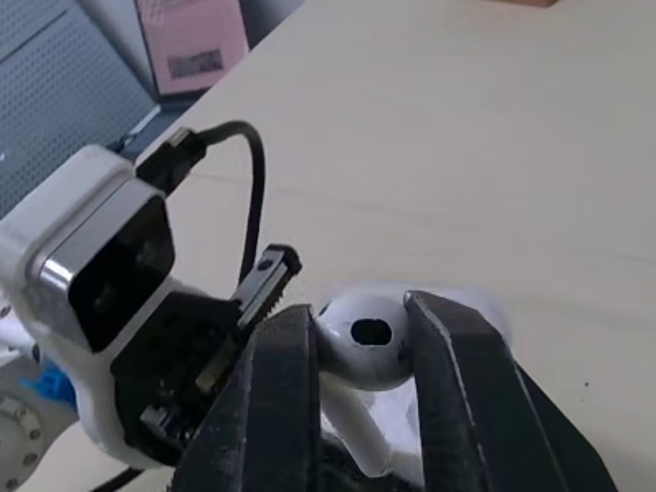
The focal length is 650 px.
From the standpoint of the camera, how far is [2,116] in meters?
1.38

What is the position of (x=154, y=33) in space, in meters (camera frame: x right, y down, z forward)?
(-0.318, -0.388, 1.176)

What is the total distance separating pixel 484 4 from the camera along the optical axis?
57.5 centimetres

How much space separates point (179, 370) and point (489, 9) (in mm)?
477

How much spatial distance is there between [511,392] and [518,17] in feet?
1.70

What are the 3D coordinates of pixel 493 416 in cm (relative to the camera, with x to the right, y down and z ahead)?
(1.7, 1.8, 6.8)

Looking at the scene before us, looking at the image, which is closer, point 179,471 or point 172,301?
point 179,471

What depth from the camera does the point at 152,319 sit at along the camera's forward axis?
0.21m

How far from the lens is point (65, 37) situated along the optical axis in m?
1.38

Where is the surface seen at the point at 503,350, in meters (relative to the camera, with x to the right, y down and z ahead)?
(0.021, 0.012, 0.077)

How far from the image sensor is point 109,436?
0.713 feet

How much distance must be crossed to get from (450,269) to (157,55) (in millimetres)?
996

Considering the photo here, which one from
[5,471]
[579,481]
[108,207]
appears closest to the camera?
[579,481]

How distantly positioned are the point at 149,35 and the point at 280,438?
1.24m

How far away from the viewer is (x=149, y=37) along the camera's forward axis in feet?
3.92

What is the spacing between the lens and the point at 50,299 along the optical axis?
0.561 feet

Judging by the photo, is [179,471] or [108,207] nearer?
[179,471]

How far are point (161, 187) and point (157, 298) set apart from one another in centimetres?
3.8

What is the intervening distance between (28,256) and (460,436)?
5.29 inches

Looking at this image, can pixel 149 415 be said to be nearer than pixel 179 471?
No

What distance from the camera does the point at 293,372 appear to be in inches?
2.95

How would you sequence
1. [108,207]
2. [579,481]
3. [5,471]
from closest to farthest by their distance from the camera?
[579,481]
[108,207]
[5,471]

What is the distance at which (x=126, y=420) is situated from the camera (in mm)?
215
